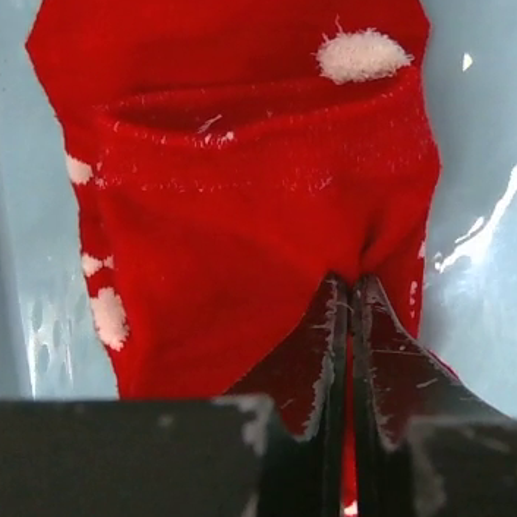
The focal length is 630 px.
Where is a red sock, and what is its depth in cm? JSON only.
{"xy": [226, 44], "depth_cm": 14.1}
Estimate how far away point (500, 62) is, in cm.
15.0
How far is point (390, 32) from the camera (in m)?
0.14
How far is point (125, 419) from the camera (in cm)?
3.3
